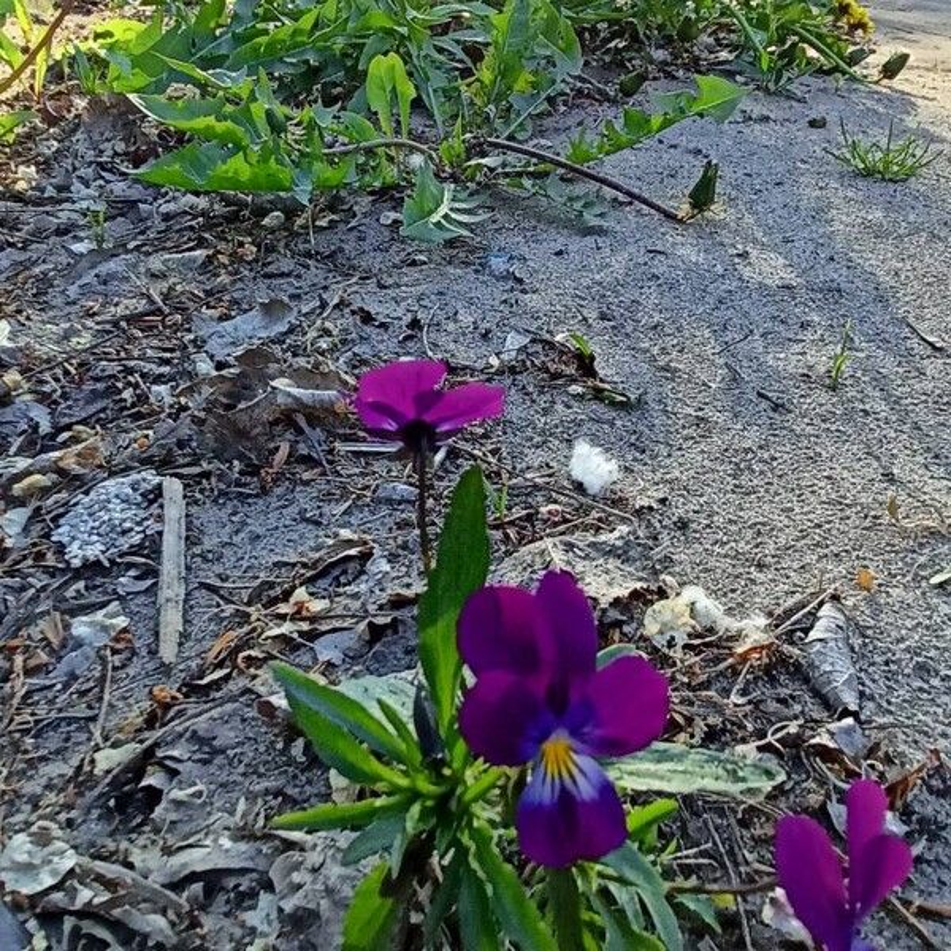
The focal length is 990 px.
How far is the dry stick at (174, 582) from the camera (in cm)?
27.9
